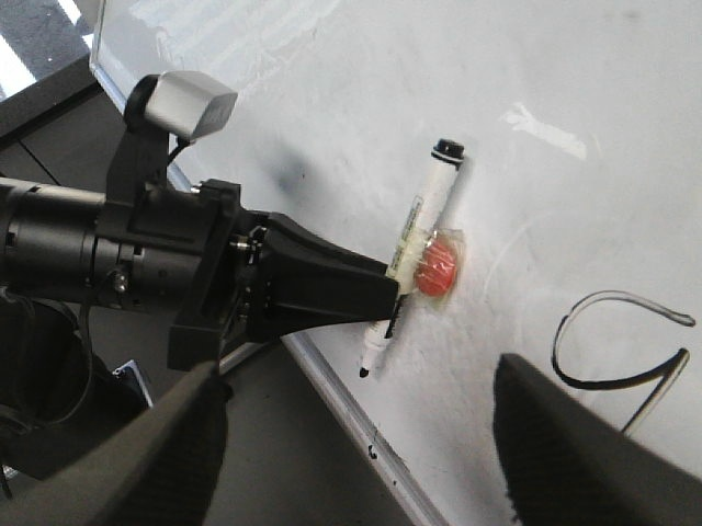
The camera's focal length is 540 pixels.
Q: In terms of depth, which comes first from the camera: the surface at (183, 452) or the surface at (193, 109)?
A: The surface at (183, 452)
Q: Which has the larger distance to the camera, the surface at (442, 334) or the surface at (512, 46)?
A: The surface at (442, 334)
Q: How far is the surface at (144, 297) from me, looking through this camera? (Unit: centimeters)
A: ~24.4 centimeters
